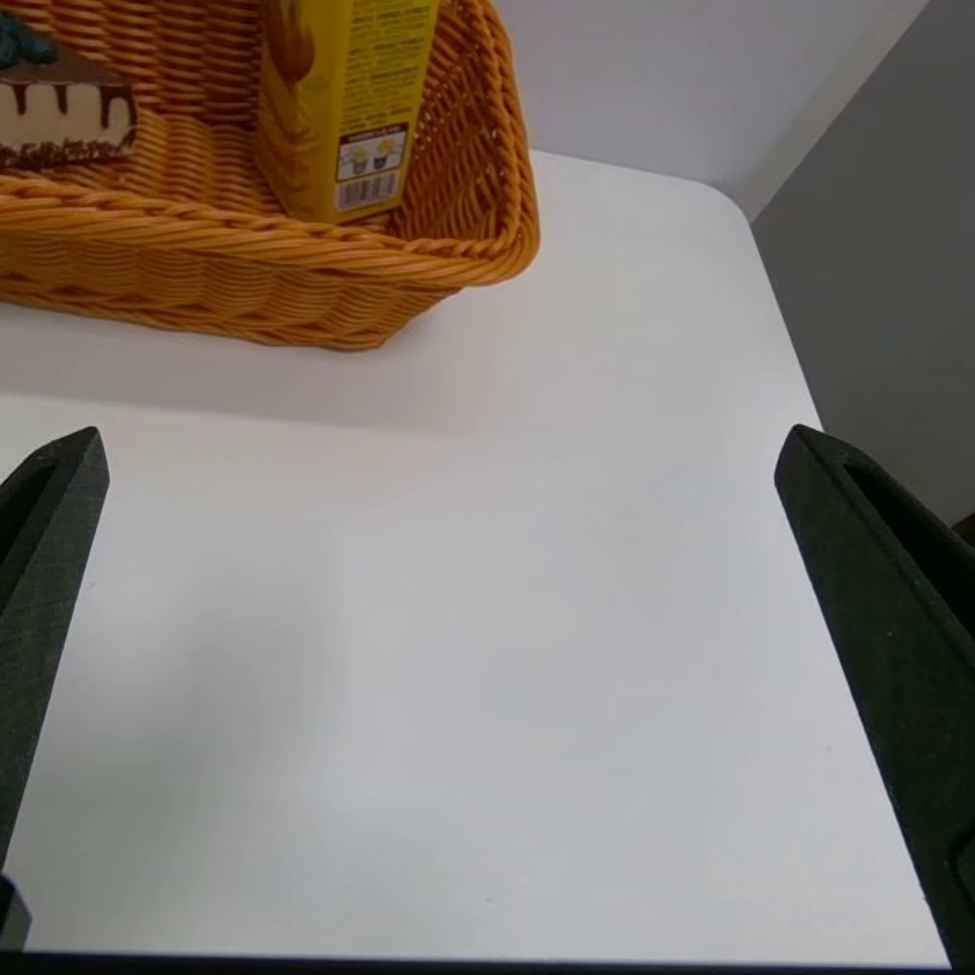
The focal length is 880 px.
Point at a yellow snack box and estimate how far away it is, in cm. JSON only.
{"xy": [347, 45], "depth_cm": 32.4}
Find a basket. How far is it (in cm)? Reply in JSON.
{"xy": [148, 239], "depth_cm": 28.3}
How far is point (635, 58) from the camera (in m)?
0.453
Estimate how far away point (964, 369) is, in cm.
68.5
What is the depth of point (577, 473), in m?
0.382
